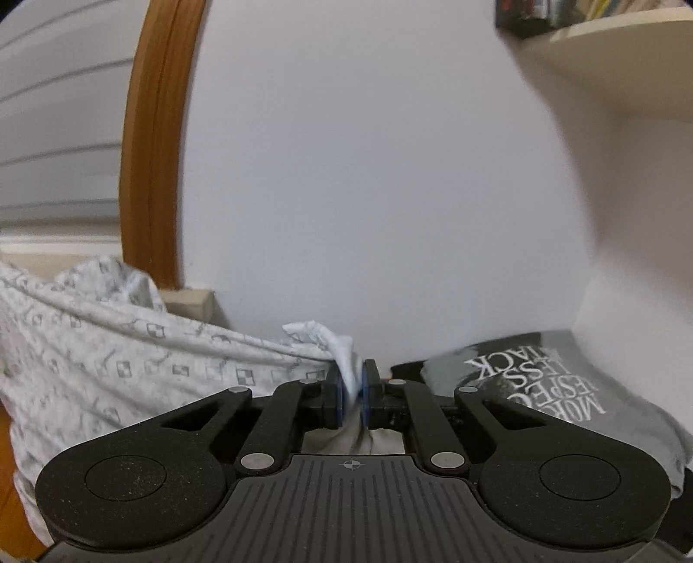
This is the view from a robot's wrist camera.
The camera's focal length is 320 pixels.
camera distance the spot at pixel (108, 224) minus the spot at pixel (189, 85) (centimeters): 10.1
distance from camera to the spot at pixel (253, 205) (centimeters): 31.6
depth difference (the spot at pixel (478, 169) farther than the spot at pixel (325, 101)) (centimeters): 5.2
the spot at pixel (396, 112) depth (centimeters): 30.7
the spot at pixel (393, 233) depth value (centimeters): 35.4
